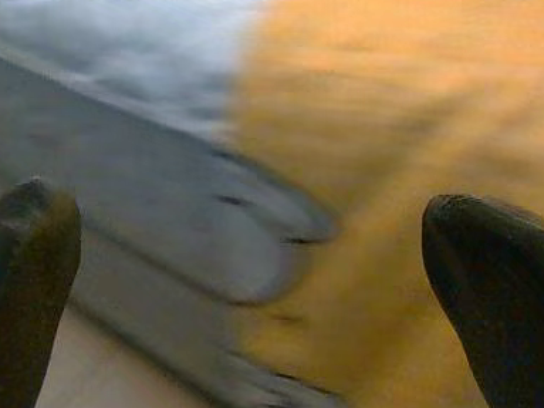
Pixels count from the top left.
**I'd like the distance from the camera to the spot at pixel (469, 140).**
0.325 metres.

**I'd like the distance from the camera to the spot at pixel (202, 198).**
0.441 metres.

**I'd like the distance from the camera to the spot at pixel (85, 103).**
0.465 metres.

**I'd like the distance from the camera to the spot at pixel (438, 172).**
0.335 metres.

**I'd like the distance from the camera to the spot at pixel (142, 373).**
0.831 metres.

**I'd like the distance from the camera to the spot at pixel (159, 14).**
0.434 metres.

